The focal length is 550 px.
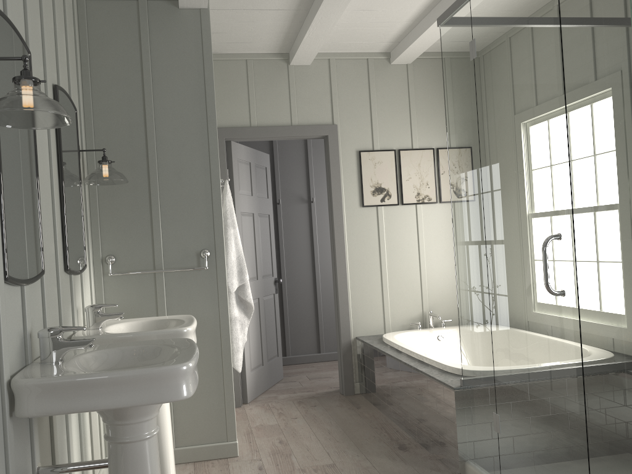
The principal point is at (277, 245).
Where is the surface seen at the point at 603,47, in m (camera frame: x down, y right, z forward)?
(-0.63, 1.03, 1.73)

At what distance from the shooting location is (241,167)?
4.49 meters

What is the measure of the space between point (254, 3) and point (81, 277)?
202cm

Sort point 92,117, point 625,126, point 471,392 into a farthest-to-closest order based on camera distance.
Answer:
point 92,117, point 471,392, point 625,126

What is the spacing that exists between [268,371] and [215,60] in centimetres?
263

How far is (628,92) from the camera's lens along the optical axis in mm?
1642

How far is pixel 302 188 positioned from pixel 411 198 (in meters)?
1.49

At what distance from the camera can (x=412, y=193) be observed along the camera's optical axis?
4520 mm

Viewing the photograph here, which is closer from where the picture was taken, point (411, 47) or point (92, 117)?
point (92, 117)

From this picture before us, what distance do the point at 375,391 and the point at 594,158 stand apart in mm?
2645

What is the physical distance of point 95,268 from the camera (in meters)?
3.14

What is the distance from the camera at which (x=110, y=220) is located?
3168mm

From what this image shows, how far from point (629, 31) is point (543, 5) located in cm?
45

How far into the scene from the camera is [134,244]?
319 centimetres

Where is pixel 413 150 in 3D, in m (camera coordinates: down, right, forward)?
(-0.78, 1.12, 4.52)

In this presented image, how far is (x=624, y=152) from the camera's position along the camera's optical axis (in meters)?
1.67

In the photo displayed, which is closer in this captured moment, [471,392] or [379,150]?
[471,392]

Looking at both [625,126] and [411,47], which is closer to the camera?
[625,126]

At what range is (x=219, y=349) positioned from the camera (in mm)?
3255

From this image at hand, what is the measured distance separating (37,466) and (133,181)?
177cm

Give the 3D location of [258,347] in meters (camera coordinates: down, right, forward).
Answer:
(0.86, -0.16, 4.61)

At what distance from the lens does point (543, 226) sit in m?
2.08

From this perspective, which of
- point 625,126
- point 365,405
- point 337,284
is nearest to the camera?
point 625,126
